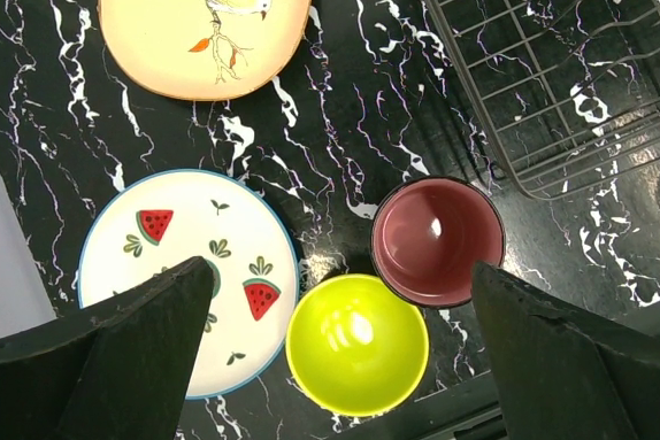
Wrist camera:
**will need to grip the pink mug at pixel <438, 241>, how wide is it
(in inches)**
Roughly 3.3 inches.

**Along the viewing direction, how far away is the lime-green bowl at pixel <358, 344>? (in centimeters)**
Roughly 38.7 centimeters.

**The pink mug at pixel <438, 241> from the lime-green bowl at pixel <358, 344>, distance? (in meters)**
I'd say 0.136 meters.

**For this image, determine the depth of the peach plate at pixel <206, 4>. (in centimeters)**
That's 41.5 centimeters.

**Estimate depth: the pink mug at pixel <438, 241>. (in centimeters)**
About 30.5 centimeters.

